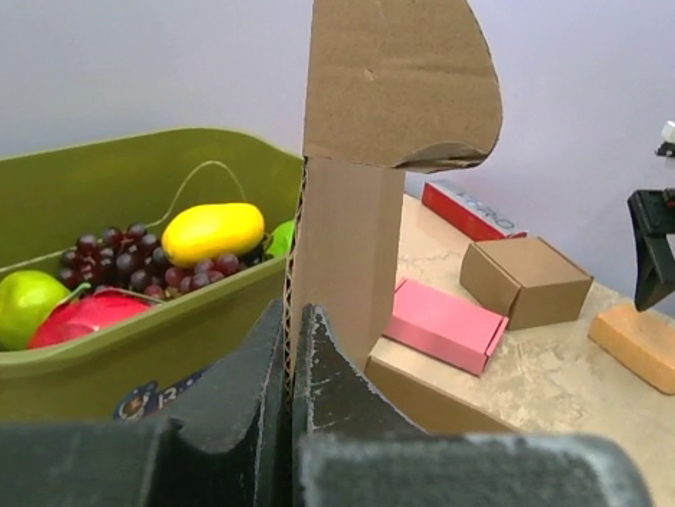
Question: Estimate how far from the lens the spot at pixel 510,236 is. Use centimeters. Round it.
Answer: Roughly 79 cm.

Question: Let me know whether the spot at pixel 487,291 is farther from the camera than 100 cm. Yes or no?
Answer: No.

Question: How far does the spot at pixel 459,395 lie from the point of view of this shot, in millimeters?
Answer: Roughly 557 mm.

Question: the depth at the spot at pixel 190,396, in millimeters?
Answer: Roughly 87 mm.

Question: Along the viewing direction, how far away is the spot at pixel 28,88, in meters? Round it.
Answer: Roughly 0.50 m.

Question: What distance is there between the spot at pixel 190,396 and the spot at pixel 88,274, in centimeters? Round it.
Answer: Roughly 51 cm.

